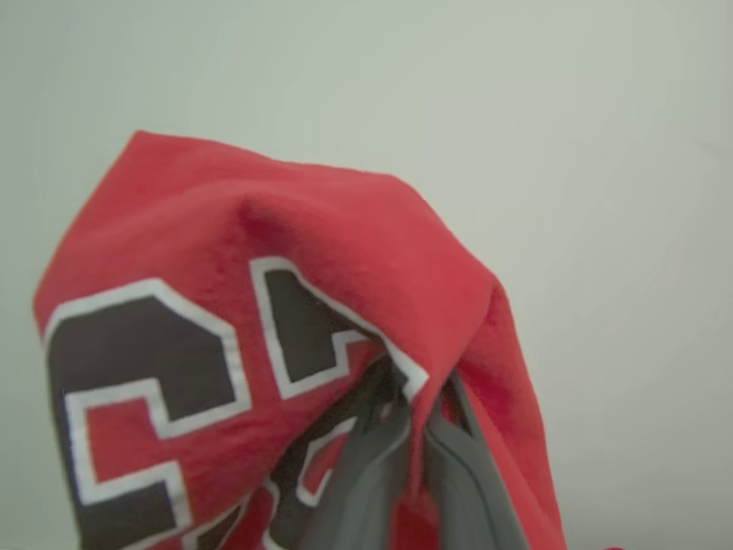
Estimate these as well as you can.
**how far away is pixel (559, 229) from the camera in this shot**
Somewhere near 61.2 centimeters.

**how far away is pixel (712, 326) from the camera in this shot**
Somewhere near 60.5 centimeters.

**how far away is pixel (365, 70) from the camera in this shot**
Somewhere near 61.5 centimeters.

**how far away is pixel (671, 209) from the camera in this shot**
Somewhere near 59.6 centimeters.

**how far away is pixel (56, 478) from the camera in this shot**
Somewhere near 69.8 centimeters.

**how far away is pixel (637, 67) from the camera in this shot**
Somewhere near 58.3 centimeters.

